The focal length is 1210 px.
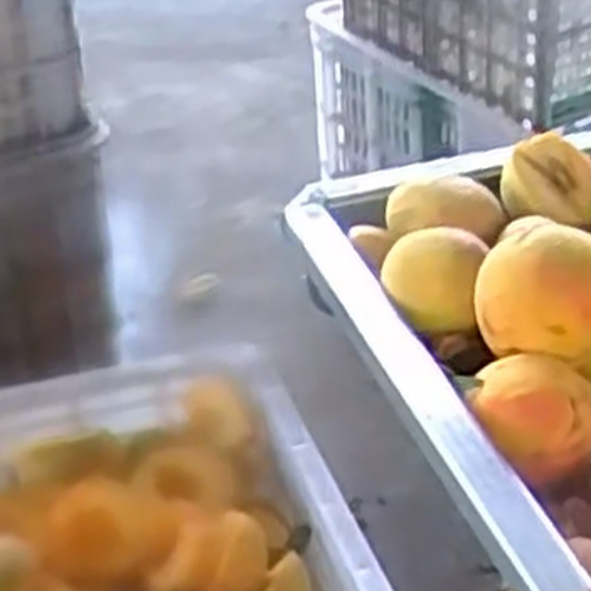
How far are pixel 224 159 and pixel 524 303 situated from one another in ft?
4.258

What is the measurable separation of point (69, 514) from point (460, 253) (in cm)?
32.2

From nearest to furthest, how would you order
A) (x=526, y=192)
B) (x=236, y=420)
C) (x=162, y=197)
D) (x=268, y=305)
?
(x=526, y=192)
(x=236, y=420)
(x=268, y=305)
(x=162, y=197)

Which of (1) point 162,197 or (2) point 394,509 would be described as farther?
(1) point 162,197

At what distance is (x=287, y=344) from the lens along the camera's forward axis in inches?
48.33

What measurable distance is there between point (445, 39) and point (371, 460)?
0.451 metres

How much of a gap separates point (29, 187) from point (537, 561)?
79.9 centimetres

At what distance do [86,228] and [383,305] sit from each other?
62.9cm

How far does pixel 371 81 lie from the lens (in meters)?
1.356

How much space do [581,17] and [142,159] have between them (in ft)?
2.665

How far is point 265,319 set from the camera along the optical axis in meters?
1.307

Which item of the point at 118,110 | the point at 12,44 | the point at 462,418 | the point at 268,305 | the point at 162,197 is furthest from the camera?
the point at 118,110

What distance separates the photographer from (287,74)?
2.023 m

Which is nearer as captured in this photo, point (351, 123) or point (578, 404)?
point (578, 404)

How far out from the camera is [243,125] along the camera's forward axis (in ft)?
6.161

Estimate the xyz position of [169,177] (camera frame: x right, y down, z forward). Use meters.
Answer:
(-0.177, -0.167, 1.737)

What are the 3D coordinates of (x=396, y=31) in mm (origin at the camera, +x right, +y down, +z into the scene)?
(111, -291, 1331)

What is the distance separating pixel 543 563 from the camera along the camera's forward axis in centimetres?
41.2

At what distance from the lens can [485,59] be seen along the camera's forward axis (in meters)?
1.198

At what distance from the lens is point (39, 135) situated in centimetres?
112.3

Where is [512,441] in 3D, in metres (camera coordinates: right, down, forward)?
(0.088, 0.059, 0.483)

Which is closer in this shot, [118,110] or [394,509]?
[394,509]

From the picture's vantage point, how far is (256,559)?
717mm
